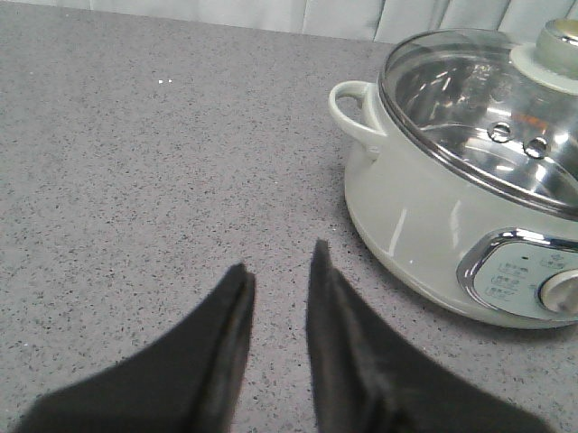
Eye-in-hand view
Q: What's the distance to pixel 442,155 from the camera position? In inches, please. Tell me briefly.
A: Along the camera's viewing axis, pixel 442,155 is 11 inches out.
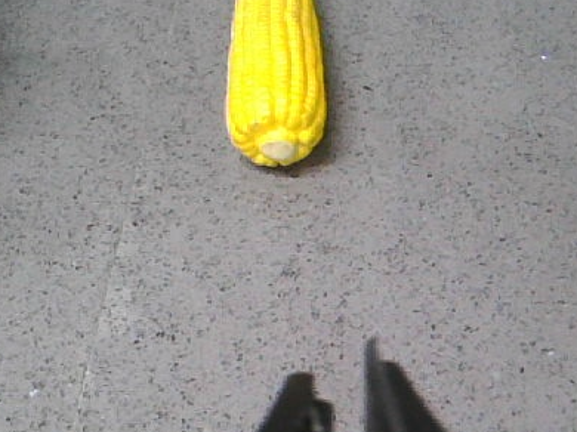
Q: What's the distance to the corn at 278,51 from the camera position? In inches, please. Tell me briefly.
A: Along the camera's viewing axis, the corn at 278,51 is 15 inches out.
